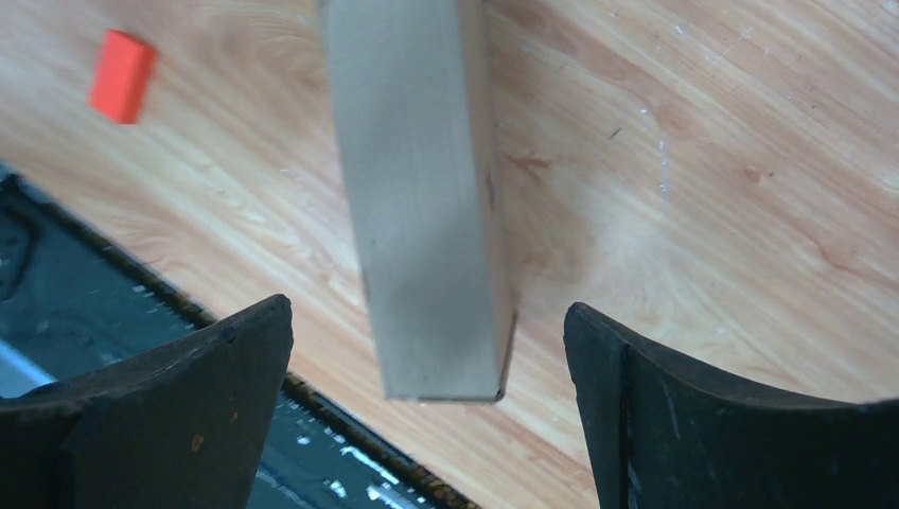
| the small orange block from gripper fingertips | 0.258 m |
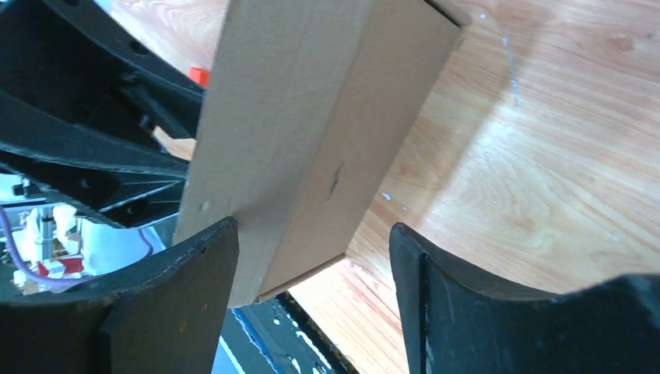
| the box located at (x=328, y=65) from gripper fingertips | 0.067 m |
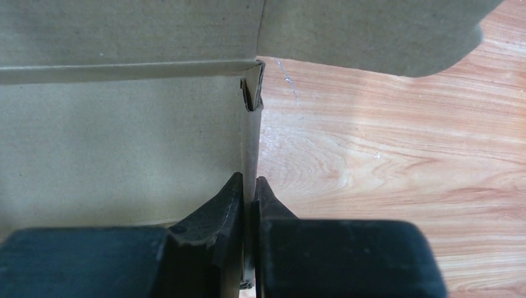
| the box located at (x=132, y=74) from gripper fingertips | 0.084 m |
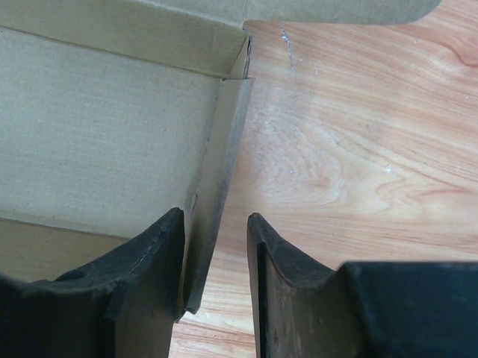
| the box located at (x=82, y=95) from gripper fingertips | 0.082 m |
